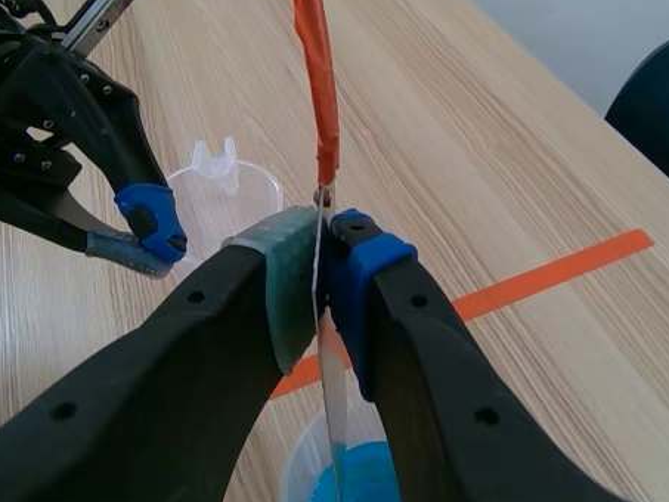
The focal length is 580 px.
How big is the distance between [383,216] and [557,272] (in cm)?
14.9

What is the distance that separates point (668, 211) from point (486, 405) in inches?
18.87

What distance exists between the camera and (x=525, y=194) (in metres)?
0.491

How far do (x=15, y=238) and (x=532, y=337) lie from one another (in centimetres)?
43.2

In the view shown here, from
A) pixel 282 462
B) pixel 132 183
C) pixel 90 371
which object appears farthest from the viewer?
pixel 282 462

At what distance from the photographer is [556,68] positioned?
3.629 feet

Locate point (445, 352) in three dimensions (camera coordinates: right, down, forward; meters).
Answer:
(0.015, 0.013, 0.076)

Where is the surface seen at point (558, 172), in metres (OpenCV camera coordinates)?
(0.202, -0.071, 0.503)

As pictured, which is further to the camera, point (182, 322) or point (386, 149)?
point (386, 149)

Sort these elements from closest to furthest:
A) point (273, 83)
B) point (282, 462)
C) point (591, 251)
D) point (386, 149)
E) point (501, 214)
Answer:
1. point (282, 462)
2. point (591, 251)
3. point (501, 214)
4. point (386, 149)
5. point (273, 83)

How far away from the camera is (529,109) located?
22.01 inches

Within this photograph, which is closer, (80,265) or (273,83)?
(80,265)

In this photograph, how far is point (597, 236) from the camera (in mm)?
456

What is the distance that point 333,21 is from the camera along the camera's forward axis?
0.685 meters

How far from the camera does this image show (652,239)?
44.8cm

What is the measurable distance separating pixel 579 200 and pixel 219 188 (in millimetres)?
299

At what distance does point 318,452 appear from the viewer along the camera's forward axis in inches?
11.86

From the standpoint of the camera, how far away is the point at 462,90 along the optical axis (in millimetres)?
585

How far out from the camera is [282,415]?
15.40 inches

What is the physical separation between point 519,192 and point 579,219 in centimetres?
5.6

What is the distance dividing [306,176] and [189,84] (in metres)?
0.200

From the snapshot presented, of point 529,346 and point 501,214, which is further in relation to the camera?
point 501,214

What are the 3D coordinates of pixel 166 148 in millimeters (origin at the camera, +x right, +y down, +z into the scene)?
(-162, -100, 568)
